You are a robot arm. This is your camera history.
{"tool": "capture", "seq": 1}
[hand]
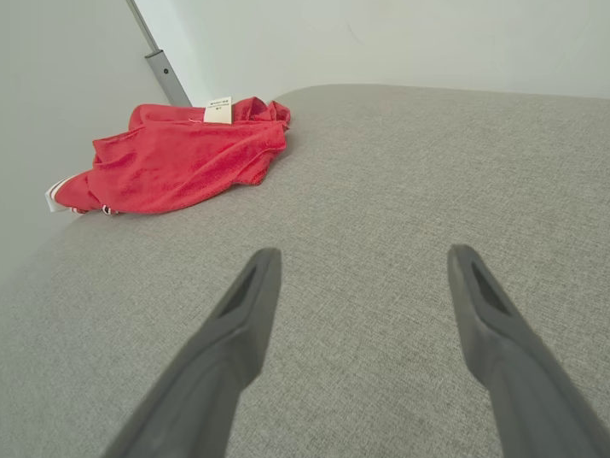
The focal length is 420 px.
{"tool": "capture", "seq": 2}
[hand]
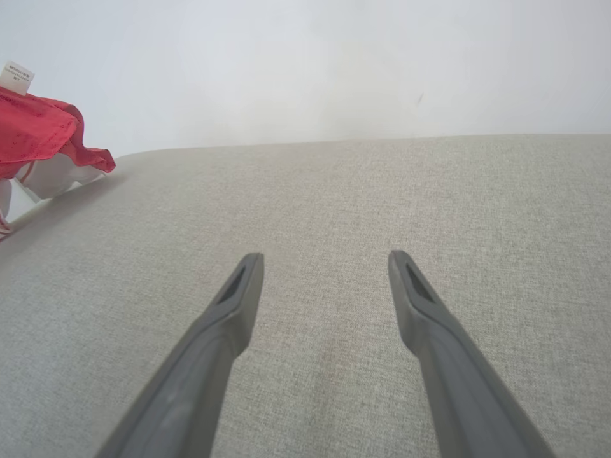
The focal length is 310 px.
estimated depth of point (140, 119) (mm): 765
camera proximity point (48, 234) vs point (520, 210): point (520, 210)
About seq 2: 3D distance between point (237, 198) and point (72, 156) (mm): 257
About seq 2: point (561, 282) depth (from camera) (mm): 162
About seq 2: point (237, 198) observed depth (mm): 327
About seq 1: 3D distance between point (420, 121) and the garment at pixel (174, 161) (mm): 227
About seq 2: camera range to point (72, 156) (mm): 427
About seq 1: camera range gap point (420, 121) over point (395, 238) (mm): 122
